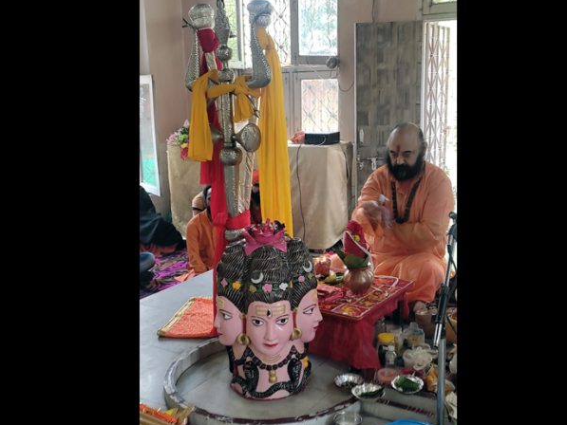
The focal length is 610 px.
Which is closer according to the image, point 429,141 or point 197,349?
point 197,349

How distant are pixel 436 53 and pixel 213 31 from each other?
3589mm

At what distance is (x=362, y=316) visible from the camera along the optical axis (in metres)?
3.81

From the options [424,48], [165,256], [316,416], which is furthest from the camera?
[165,256]

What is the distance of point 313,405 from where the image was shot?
3.58 meters

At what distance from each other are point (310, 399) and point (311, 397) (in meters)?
0.04

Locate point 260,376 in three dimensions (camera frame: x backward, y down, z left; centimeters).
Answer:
(-361, 97, 14)

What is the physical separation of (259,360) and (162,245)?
498cm

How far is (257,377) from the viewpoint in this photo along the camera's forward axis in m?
3.61

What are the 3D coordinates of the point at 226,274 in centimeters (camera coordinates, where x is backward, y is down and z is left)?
(-357, 36, 33)

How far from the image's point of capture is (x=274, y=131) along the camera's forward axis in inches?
162

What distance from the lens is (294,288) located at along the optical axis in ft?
11.6

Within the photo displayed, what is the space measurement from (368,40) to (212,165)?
11.6ft

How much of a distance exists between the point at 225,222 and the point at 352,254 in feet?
2.95

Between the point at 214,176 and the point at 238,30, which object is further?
the point at 238,30

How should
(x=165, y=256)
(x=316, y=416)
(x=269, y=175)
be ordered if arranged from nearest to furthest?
1. (x=316, y=416)
2. (x=269, y=175)
3. (x=165, y=256)

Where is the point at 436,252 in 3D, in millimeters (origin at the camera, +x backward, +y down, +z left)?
(-4846, 324, -1226)

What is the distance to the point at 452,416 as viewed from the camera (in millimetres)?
3126

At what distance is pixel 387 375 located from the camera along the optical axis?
3.70 m

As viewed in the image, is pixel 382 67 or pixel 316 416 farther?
pixel 382 67

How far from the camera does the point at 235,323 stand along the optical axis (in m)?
3.55

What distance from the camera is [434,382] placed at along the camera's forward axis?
3.53 m

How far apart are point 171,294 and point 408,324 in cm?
225
